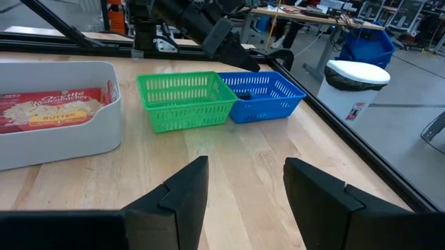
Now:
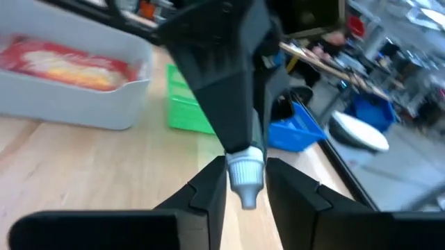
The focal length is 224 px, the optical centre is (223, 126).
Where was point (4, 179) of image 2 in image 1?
hidden
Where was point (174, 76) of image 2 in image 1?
[148, 85]
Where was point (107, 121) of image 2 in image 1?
[96, 147]
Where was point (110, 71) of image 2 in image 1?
[85, 102]
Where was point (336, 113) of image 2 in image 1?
[330, 61]
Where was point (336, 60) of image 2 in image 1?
[318, 6]
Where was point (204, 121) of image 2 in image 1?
[185, 118]
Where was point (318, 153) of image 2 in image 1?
[307, 112]
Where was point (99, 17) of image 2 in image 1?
[65, 48]
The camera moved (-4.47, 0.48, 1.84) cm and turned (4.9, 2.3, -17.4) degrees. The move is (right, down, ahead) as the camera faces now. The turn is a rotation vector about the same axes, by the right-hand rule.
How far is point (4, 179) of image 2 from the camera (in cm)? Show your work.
Match in image 1: hidden, so can't triangulate
Estimated depth ~ 19.0 cm
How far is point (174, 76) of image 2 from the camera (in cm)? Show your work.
Match in image 1: (148, 85)
Lens distortion: small
Without the rotation = (148, 85) rotated by (-4.9, -2.3, 17.4) degrees = (152, 82)
Parallax in x = 152 - 174 = -22 px
Pixels from centre = 152 - 223 = -71 px
Depth = (focal length * move right - pixels from centre * move ahead) / parallax = (224 * (-4.47) - (-71) * 1.84) / (-22) = (-1001.28 - (-130.64)) / (-22) = -870.64 / (-22) = 39.6 cm
